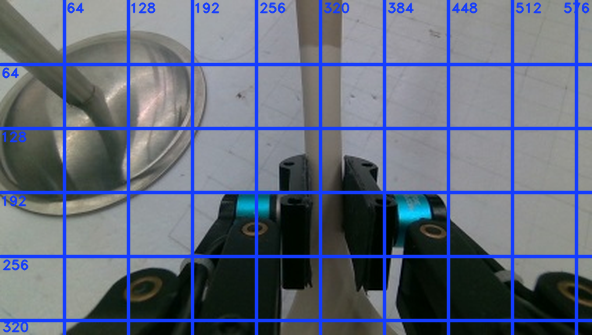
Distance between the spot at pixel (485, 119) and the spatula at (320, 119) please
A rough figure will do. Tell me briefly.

142 mm

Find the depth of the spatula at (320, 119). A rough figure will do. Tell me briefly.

Looks like 93 mm.

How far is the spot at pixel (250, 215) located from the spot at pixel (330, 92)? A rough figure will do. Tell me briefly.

About 44 mm, straight-line.

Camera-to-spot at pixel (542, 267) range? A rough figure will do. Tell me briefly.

Looks like 147 mm.

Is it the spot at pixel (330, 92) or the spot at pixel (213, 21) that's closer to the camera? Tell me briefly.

Should be the spot at pixel (330, 92).

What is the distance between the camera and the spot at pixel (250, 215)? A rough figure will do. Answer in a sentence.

I'd estimate 80 mm.

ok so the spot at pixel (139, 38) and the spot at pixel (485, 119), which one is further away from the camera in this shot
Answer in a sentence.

The spot at pixel (139, 38) lies farther out.

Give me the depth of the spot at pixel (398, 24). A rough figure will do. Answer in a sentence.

The camera is 223 mm from the spot at pixel (398, 24).

